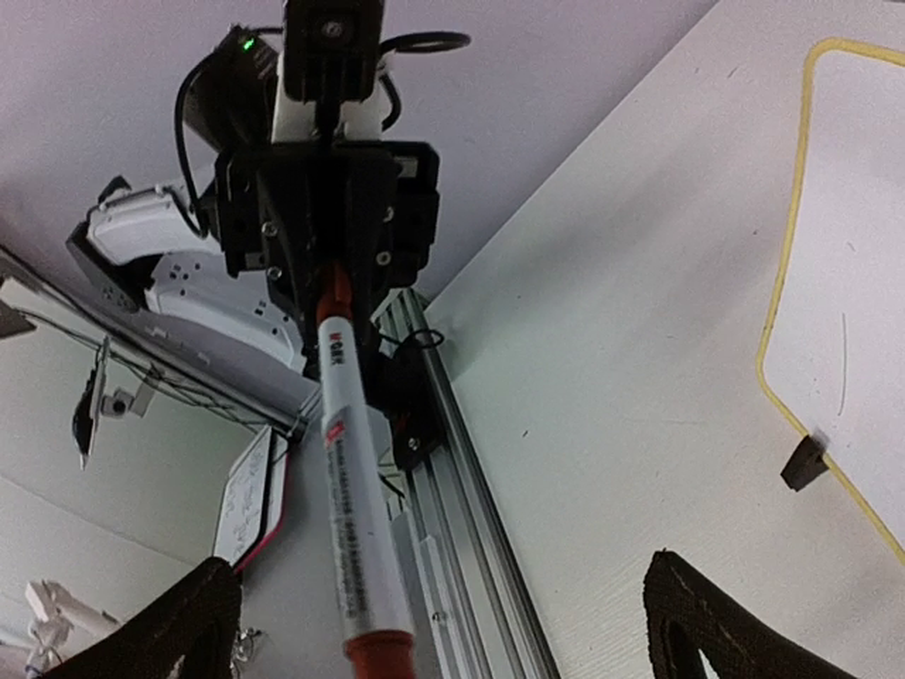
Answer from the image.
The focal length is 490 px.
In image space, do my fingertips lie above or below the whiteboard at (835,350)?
Below.
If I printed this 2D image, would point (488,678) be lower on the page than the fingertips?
Yes.
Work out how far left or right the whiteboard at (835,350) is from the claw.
Right 200 mm.
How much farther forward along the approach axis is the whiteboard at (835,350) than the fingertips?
110 mm.
